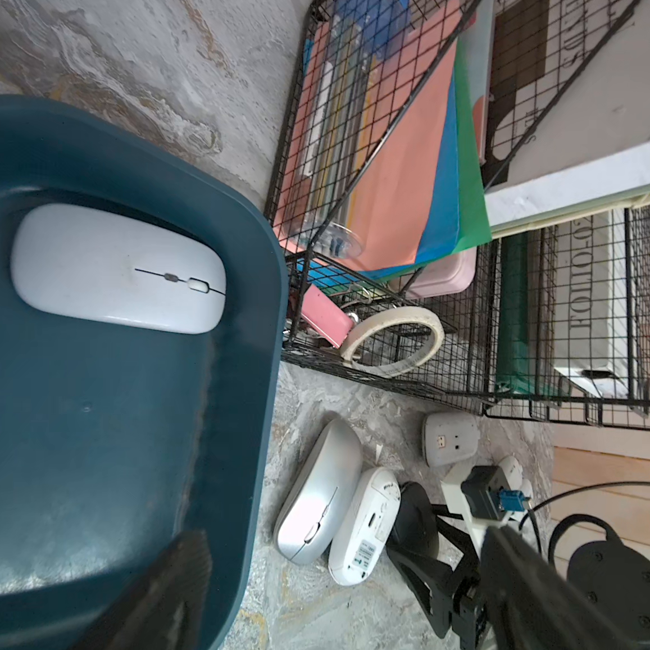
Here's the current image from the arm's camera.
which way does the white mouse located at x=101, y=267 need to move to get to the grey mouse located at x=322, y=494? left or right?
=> right
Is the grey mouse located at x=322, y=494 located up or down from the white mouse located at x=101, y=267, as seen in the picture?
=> down
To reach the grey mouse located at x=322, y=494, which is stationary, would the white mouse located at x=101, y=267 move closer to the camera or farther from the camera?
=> farther
